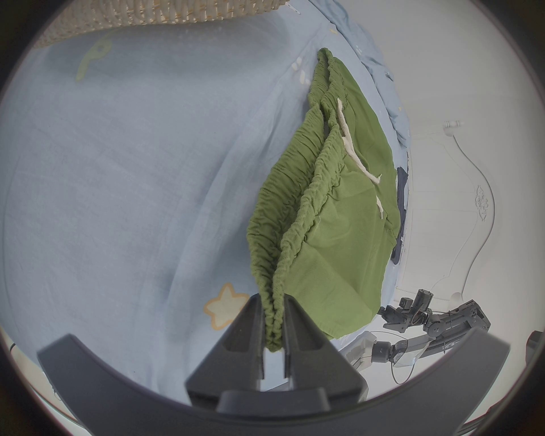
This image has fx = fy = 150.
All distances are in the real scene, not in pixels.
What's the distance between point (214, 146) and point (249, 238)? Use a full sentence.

Taking depth into account, point (214, 146) and point (249, 238) are 6.2 centimetres apart.

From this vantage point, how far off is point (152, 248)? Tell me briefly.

The camera is separated from point (152, 248) by 6.5 centimetres.

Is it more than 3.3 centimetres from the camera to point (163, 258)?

yes

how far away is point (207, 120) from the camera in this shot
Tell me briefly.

Point (207, 120) has a depth from the camera of 7.7 centimetres.

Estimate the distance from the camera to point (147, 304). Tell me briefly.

The distance between the lens and point (147, 304) is 6.2 centimetres.

